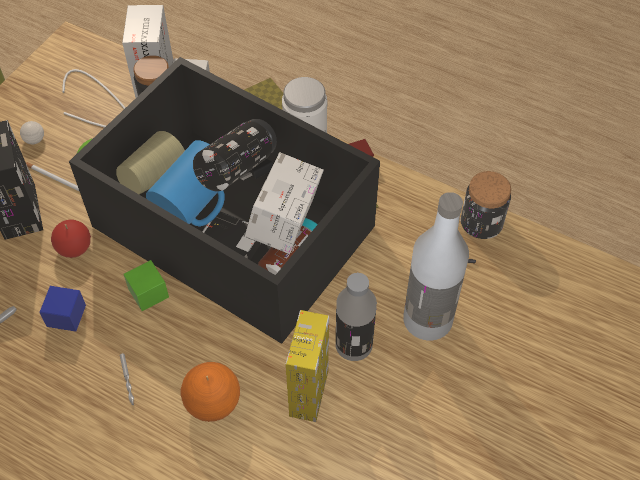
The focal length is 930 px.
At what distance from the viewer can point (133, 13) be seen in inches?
61.69

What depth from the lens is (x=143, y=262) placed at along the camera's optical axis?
1.477 meters

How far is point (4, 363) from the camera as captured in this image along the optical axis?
1378mm

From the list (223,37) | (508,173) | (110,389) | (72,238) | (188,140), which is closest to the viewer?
(110,389)

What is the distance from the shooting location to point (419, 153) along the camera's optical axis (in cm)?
245.5

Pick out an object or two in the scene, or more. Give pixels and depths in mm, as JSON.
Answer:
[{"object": "cup", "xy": [149, 162], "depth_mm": 1440}, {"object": "bottle", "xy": [437, 273], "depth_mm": 1243}]

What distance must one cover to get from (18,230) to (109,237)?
0.145 m

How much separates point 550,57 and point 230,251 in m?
1.666

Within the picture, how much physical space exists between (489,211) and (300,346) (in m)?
0.410

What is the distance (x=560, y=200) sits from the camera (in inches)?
93.23

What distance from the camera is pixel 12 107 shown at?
5.449 feet

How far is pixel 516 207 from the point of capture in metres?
2.356

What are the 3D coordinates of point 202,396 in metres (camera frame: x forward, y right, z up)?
(1.270, -0.161, -0.214)

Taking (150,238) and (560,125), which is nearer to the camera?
(150,238)

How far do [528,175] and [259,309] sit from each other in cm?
126.6

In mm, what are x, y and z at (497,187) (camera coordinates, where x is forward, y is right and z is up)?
(1436, 275, 81)

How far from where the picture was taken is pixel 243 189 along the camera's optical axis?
155.1cm

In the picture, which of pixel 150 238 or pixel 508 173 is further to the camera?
pixel 508 173
